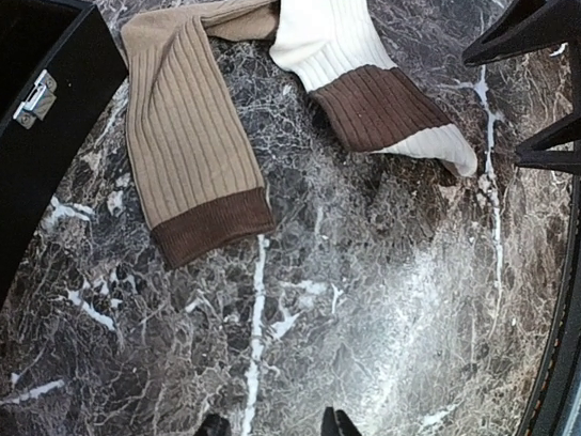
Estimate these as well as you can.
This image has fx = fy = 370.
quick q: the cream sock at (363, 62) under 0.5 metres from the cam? Yes.
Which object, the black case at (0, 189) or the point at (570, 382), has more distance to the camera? point at (570, 382)
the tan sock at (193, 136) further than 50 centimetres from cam No.
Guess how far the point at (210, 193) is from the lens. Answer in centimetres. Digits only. 21.6
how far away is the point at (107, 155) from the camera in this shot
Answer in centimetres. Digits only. 22.1
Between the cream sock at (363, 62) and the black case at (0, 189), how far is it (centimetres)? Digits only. 24.3
